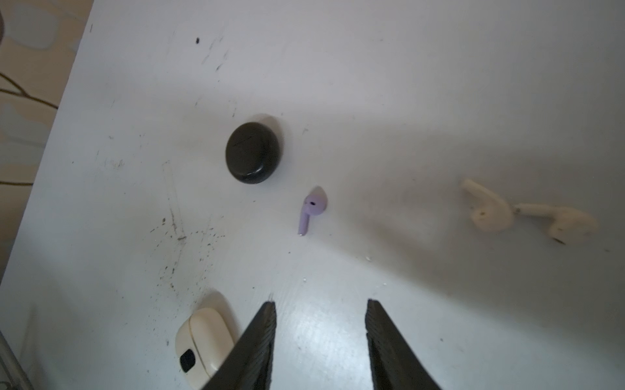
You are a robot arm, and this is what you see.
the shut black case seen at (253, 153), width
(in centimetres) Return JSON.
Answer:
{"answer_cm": 4.8}
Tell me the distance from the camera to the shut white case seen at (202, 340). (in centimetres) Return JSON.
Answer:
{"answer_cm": 16.9}
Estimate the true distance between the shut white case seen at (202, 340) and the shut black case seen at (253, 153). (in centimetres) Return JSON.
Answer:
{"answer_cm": 14.2}
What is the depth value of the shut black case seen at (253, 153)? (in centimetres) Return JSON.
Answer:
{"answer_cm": 17.7}
